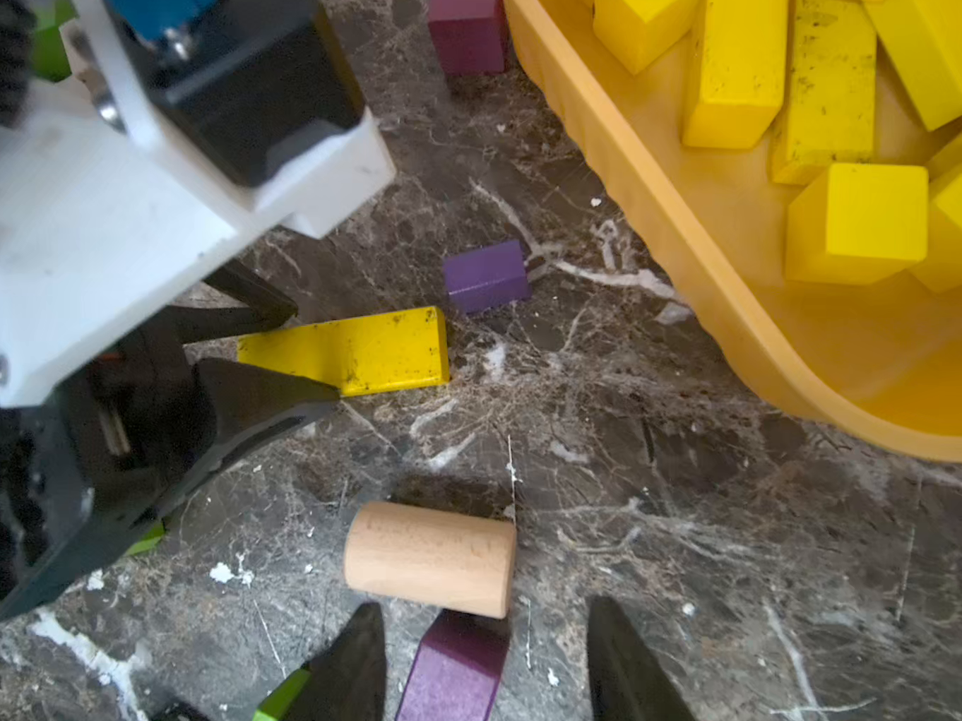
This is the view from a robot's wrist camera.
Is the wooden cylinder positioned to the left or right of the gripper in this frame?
Confirmed: left.

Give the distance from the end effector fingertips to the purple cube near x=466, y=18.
0.204 m.

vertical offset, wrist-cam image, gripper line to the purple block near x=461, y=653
0.070 m down in the tool frame.

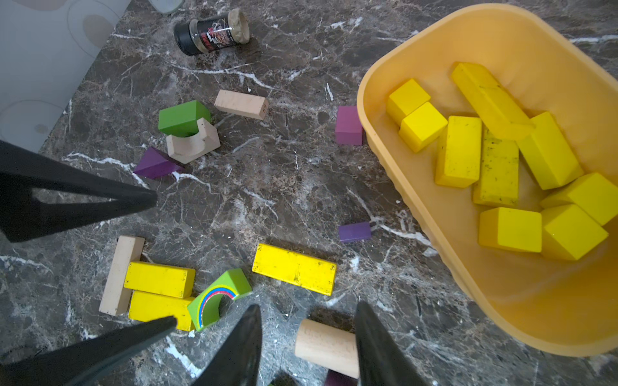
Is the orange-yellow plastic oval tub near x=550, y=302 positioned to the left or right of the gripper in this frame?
Confirmed: right.

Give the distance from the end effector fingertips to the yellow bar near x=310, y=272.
0.133 m.

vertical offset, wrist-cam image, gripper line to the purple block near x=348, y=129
0.039 m up in the tool frame.

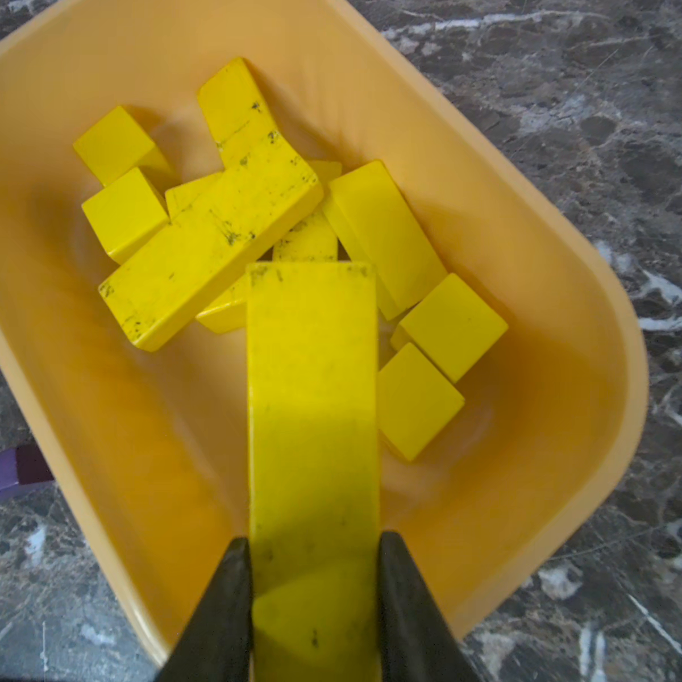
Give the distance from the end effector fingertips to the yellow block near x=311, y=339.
0.052 m.

